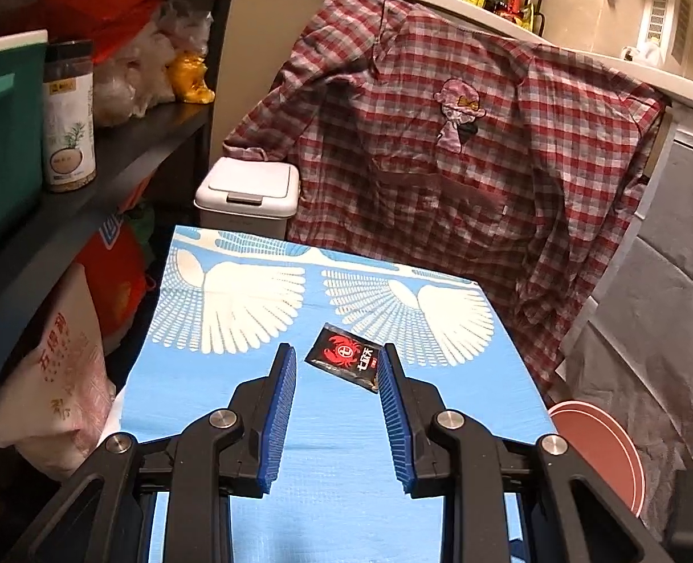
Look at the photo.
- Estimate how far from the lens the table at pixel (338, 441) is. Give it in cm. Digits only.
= 31
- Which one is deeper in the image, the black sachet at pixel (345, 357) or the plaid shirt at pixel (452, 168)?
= plaid shirt
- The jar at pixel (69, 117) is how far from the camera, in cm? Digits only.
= 22
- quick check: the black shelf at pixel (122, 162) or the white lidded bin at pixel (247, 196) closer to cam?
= black shelf
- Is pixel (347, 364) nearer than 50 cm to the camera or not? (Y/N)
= Y
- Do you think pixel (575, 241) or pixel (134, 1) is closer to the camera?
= pixel (134, 1)
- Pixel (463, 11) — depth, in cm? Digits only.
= 58
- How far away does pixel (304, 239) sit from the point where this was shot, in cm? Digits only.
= 84
